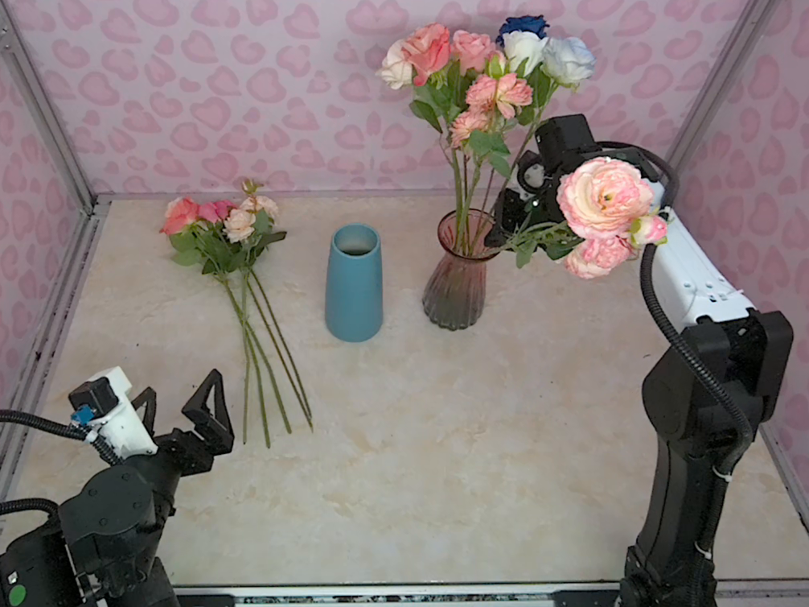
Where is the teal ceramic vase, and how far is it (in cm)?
(354, 289), 93.3 cm
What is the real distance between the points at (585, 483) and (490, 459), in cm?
13.8
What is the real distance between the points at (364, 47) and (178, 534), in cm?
80.3
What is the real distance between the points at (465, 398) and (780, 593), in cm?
46.0
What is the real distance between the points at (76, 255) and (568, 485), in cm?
96.4
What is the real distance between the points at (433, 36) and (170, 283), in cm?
63.5
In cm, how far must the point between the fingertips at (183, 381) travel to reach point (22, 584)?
24.2
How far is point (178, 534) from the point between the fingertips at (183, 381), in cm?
28.3
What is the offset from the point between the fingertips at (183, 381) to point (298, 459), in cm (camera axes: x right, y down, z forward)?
11.6, 16.1, 20.5
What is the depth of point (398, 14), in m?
0.984
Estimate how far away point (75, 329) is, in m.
1.045
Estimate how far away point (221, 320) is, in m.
1.054
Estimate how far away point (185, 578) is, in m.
0.794
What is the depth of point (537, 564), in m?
0.801
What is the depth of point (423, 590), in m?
0.775
